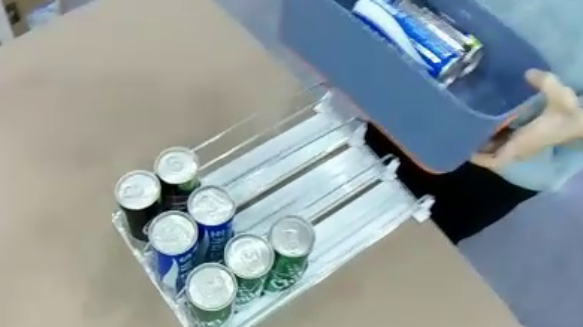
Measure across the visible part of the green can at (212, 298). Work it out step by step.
True size ≈ 4.8 cm
Edge pixels: (187, 298), (235, 298)
Apparent size = 235 − 187 = 48 px
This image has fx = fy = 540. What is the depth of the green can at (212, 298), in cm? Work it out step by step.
Distance = focal length × true size / apparent size = 540 × 4.8 / 48 = 54.0 cm
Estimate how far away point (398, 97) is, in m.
0.520
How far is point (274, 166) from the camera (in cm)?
77.3
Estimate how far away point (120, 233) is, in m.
0.715
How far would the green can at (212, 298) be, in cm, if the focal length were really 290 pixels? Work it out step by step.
Distance = focal length × true size / apparent size = 290 × 4.8 / 48 = 29.0 cm
